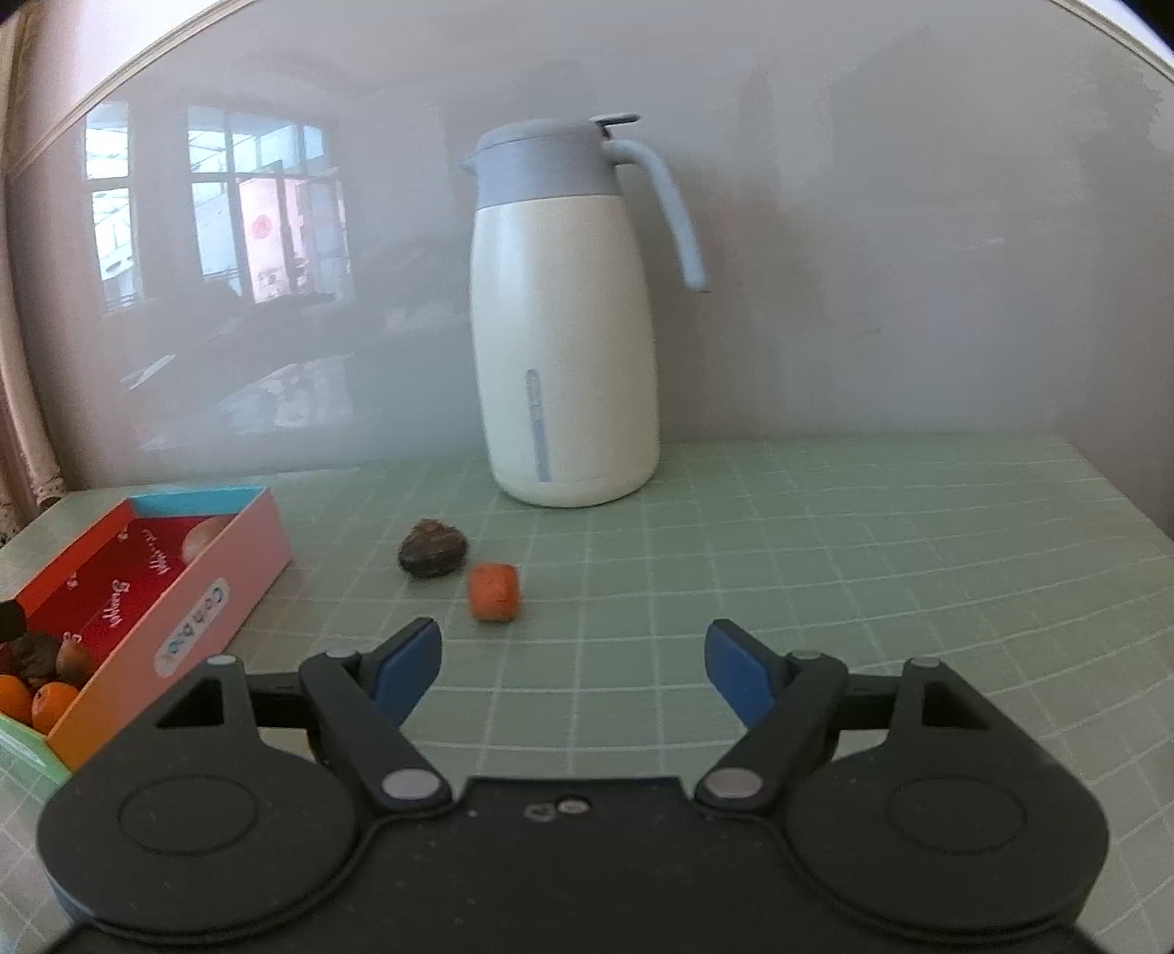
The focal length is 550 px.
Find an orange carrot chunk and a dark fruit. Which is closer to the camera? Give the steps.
Orange carrot chunk: at (495, 594), depth ~ 27.1 cm
Dark fruit: at (434, 548), depth ~ 32.0 cm
Depths: 27.1 < 32.0
Answer: orange carrot chunk
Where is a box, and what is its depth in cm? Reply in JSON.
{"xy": [119, 591], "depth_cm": 32.3}
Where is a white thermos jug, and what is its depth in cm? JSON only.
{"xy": [556, 273], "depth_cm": 32.1}
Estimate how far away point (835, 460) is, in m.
0.418
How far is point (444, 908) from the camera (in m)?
0.038
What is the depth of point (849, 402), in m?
0.461
